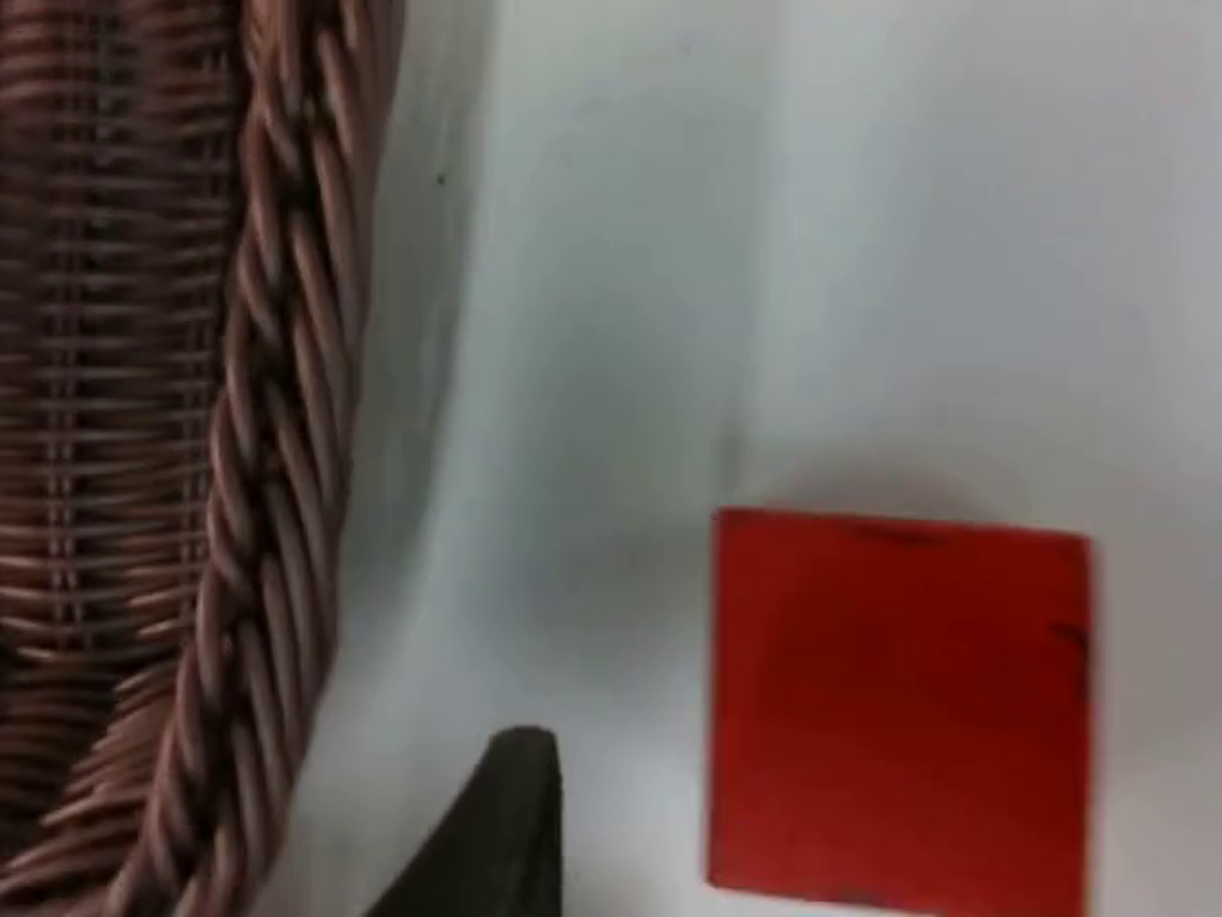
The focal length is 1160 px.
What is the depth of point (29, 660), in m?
0.204
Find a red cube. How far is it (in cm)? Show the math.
Pixel: (898, 705)
Opposite edges: (711, 710), (1091, 717)
Apparent size = sqrt((1091 - 711)**2 + (717 - 710)**2) = 380 px
True size ~ 4.7 cm
Distance from the camera = focal length * true size / apparent size = 1160 * 4.7 / 380 = 14.3 cm
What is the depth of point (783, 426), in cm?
20.1
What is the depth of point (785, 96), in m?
0.204
